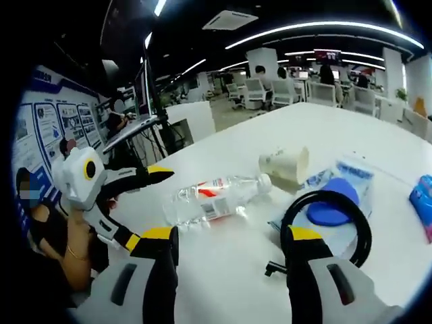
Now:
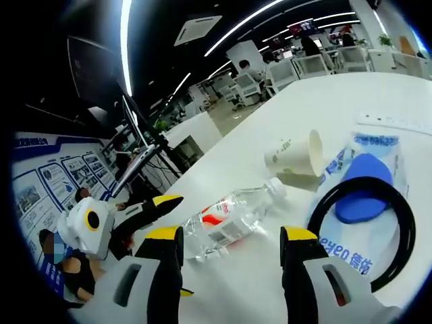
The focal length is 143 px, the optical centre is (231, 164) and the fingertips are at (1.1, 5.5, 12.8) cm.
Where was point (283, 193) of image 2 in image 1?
[269, 188]
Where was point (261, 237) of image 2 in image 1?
[242, 220]
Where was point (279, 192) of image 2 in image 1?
[266, 186]
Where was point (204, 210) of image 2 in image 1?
[200, 184]
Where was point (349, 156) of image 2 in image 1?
[327, 176]
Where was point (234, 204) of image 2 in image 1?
[229, 184]
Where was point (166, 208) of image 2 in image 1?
[156, 179]
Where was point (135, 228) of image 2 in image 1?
[122, 190]
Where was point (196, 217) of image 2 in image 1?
[191, 188]
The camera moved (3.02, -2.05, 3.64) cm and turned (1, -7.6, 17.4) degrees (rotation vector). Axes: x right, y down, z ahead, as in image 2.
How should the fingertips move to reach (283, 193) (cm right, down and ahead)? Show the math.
Same point in image 1: (269, 188)
Lens distortion: too large to triangulate
Depth by eye ≈ 17.8 cm
Right of the camera ≈ 7.0 cm
Down from the camera ≈ 3.8 cm
Offset = (right, down, depth) - fingertips = (7.0, 3.8, 17.8) - (1.1, 5.5, 12.8) = (5.9, -1.7, 5.0) cm
Between the fingers? no
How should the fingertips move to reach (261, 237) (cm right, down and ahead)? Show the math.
Same point in image 1: (242, 220)
Lens distortion: too large to triangulate
Depth by eye ≈ 17.3 cm
Right of the camera ≈ 4.1 cm
Down from the camera ≈ 9.9 cm
Offset = (right, down, depth) - fingertips = (4.1, 9.9, 17.3) - (1.1, 5.5, 12.8) = (3.0, 4.4, 4.5) cm
Between the fingers? no
